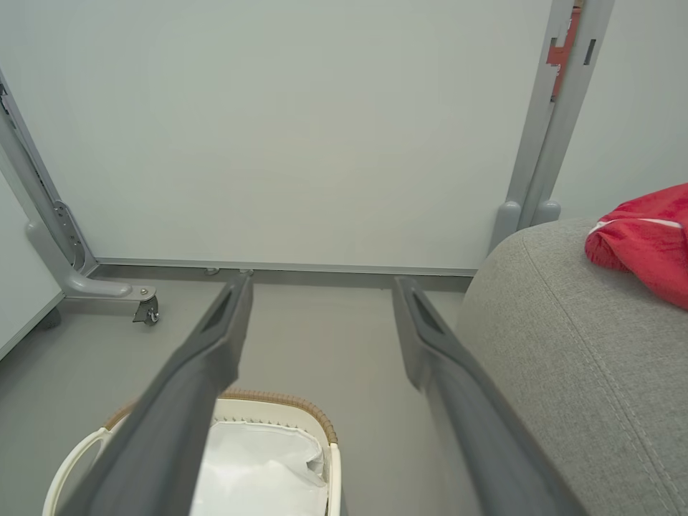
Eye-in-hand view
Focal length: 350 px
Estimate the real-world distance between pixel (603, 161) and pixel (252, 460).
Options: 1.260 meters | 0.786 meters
0.786 meters
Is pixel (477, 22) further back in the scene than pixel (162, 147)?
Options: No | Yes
No
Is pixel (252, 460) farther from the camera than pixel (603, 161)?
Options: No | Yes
No
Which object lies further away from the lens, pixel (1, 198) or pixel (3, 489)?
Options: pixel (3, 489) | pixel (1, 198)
pixel (1, 198)
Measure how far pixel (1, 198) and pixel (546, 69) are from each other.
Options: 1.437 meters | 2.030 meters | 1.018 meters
1.018 meters
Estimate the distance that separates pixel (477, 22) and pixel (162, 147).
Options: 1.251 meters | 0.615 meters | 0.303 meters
0.615 meters
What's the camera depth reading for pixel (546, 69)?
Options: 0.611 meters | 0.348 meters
0.611 meters
